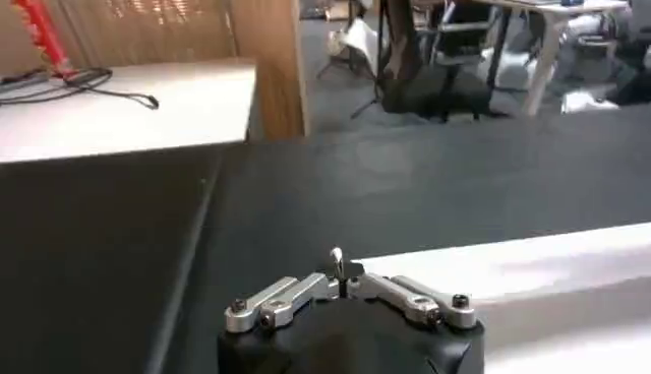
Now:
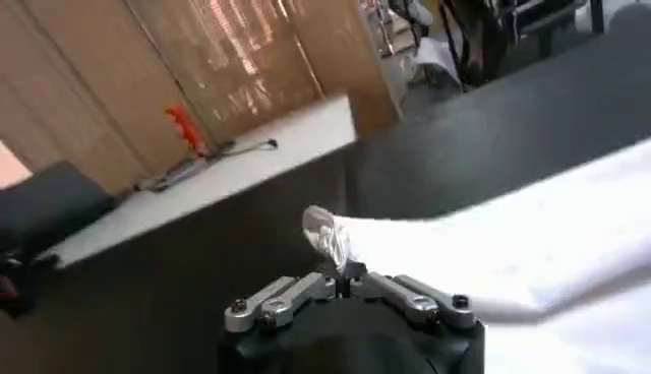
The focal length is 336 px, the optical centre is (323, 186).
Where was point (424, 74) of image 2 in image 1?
[348, 54]
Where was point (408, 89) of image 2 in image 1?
[329, 64]
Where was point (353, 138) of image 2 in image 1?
[243, 130]
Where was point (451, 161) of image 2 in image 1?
[318, 210]
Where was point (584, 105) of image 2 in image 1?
[443, 193]
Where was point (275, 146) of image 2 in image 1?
[155, 105]
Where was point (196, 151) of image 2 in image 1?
[55, 68]
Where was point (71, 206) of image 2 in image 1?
out of view
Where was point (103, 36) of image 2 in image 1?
out of view
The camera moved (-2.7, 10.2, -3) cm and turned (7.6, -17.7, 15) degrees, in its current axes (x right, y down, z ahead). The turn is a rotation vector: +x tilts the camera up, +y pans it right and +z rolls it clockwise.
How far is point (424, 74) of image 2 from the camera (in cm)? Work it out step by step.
Same point in image 1: (348, 54)
Lens distortion: small
Corrected for the turn = (348, 54) rotated by (-7.6, 17.7, -15) degrees = (423, 81)
Parallax in y = 81 − 74 = 7 px, too small to triangulate
Estimated depth ≈ 384.0 cm
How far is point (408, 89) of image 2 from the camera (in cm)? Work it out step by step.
Same point in image 1: (329, 64)
Lens distortion: small
Corrected for the turn = (329, 64) rotated by (-7.6, 17.7, -15) degrees = (406, 97)
Parallax in y = 97 − 89 = 8 px, too small to triangulate
Estimated depth ≈ 380.6 cm
